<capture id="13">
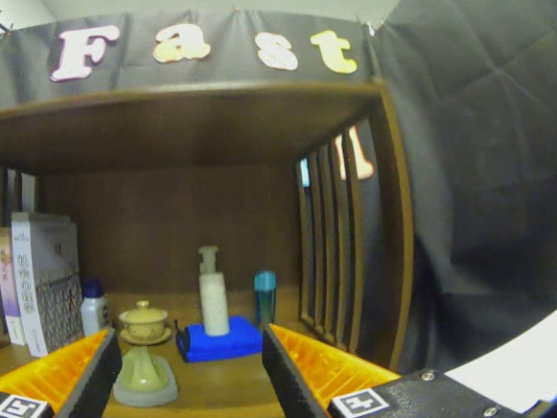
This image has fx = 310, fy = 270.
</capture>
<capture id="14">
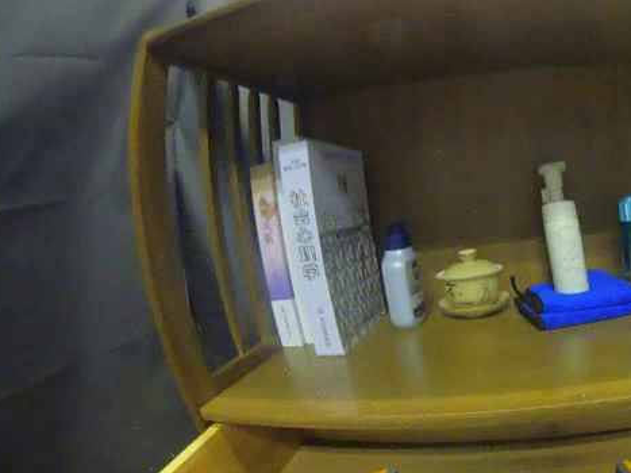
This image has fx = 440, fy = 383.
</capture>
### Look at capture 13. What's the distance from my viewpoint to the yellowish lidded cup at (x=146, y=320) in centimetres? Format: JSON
{"estimate_cm": 43.9}

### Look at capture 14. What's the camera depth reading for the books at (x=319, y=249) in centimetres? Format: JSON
{"estimate_cm": 44.9}

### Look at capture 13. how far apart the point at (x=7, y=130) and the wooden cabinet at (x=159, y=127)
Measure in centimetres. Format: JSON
{"estimate_cm": 18.7}

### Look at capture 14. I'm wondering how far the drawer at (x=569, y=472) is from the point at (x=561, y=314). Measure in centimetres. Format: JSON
{"estimate_cm": 18.8}

